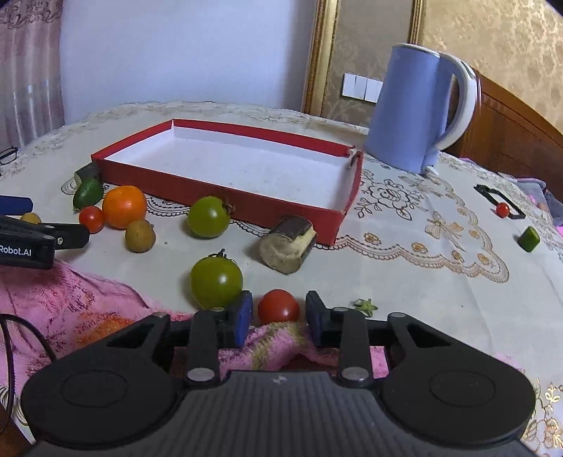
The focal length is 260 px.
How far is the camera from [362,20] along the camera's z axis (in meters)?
0.662

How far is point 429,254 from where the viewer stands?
22.9cm

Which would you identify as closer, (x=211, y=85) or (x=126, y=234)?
(x=126, y=234)

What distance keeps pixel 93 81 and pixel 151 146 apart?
3.232 feet

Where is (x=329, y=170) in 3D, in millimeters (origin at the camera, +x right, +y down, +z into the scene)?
(70, -86, 346)

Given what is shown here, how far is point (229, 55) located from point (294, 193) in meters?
0.863

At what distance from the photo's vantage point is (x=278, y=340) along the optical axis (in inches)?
4.49

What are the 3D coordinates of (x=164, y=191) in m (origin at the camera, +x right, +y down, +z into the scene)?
(-0.115, -0.043, 0.246)

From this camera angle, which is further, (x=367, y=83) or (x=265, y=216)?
(x=367, y=83)

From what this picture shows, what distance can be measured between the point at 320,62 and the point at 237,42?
0.333 m

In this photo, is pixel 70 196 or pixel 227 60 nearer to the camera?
pixel 70 196

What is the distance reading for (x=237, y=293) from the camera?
14.9 cm

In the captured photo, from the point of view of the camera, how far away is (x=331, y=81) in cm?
80.5

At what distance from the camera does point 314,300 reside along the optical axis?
0.399 ft

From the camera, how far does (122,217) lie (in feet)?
0.656

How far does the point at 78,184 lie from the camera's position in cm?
24.0

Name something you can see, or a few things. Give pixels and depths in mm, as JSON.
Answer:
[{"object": "pink towel", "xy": [70, 302], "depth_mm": 131}, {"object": "small red tomato", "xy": [502, 210], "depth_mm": 327}, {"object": "blue kettle", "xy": [411, 105], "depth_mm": 355}, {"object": "empty red tray", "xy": [246, 206], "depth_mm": 223}]

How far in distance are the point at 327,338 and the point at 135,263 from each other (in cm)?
15.6
